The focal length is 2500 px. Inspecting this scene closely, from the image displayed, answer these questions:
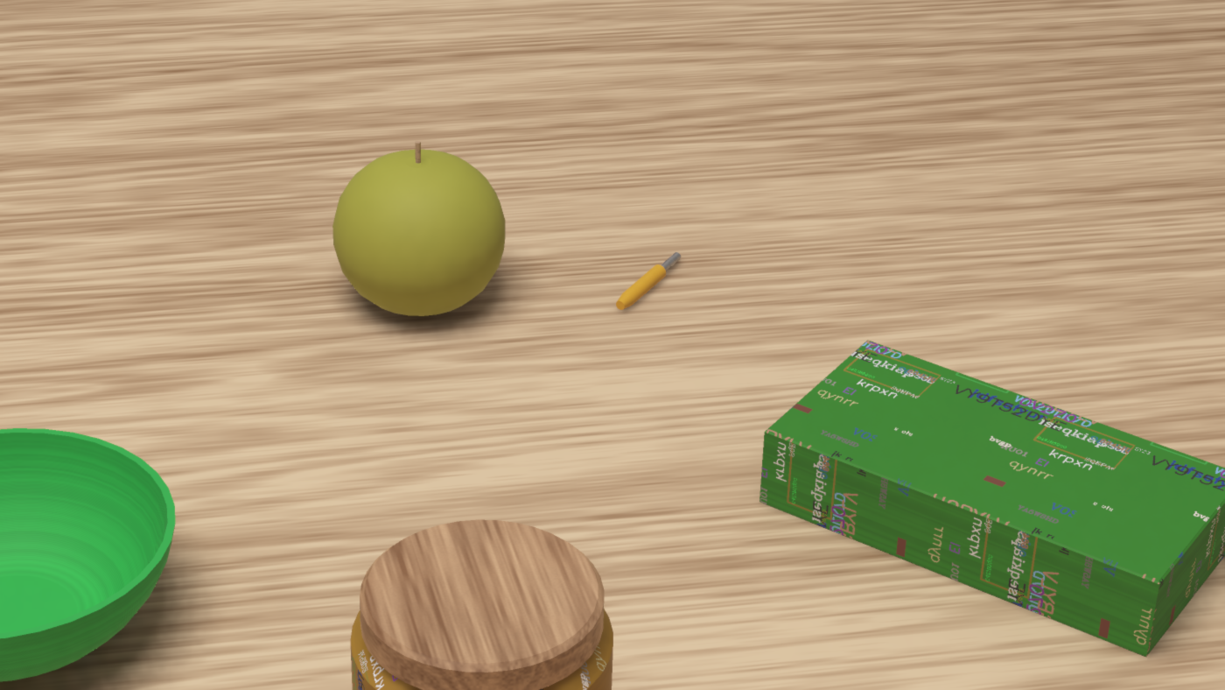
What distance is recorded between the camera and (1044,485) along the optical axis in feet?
3.257

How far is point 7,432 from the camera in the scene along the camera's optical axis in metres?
0.988

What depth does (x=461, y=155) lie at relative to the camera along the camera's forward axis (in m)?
1.293

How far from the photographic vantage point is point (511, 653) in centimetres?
79.6

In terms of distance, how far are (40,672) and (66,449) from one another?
0.111 metres

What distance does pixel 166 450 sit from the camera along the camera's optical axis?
41.79 inches

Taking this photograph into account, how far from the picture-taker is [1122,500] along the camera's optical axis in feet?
3.233

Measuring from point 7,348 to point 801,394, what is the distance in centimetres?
35.8

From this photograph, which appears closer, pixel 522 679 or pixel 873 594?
pixel 522 679

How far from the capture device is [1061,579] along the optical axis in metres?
0.967

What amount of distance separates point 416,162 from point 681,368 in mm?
152

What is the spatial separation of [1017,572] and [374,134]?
1.575 ft

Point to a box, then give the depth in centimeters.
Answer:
(1001,494), 98.7 centimeters

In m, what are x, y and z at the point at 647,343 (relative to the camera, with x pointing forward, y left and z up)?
(1.144, -0.016, 0.001)

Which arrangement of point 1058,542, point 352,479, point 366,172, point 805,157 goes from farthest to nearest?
point 805,157
point 366,172
point 352,479
point 1058,542

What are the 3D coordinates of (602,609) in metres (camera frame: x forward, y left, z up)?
(0.821, 0.003, -0.087)

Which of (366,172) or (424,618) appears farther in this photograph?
(366,172)

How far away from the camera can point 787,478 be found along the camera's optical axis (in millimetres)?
1025
